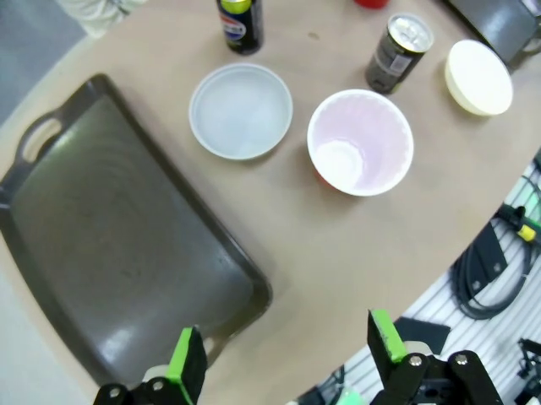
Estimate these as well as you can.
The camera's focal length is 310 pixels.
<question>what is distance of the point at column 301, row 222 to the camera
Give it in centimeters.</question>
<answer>Close to 35.8 cm.</answer>
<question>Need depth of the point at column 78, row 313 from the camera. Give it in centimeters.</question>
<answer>Looks like 34.9 cm.</answer>
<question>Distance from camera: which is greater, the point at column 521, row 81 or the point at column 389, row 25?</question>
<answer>The point at column 521, row 81 sits farther back.</answer>
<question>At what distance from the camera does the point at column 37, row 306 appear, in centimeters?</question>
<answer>Its depth is about 35.2 cm.</answer>
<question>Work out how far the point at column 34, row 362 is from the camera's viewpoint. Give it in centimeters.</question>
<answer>It's 34.5 cm away.</answer>
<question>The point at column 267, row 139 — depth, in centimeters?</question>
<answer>I'd say 36.2 cm.</answer>
